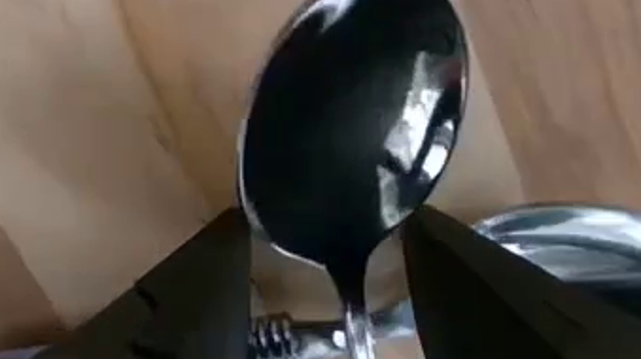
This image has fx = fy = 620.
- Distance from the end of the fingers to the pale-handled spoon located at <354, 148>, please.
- 0.8 in
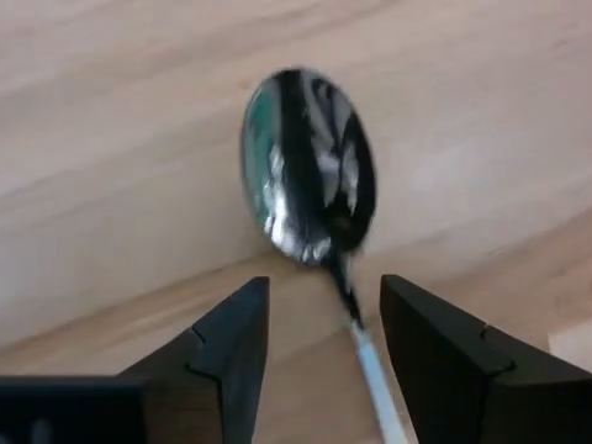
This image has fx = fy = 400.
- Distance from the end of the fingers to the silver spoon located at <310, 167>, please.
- 1.4 in
